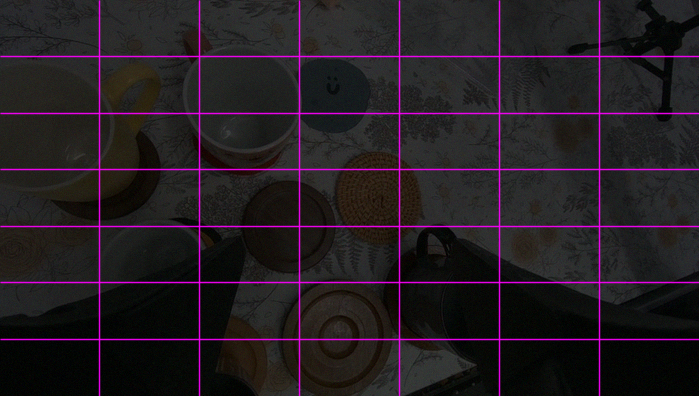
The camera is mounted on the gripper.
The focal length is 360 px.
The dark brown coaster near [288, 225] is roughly 9 centimeters across.
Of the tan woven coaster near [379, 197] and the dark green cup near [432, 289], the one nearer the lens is the dark green cup.
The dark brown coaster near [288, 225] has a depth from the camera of 35 centimeters.
